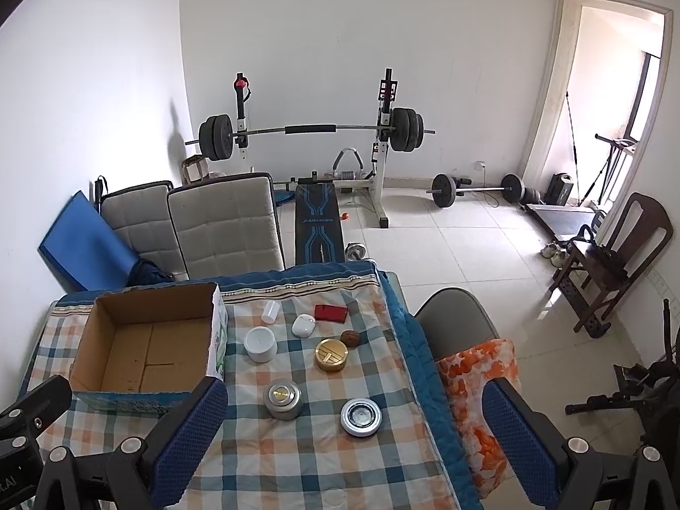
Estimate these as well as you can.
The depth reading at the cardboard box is 59.9 cm.
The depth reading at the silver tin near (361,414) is 52.9 cm.
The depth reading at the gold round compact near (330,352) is 60.9 cm.
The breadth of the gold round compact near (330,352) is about 6.6 cm.
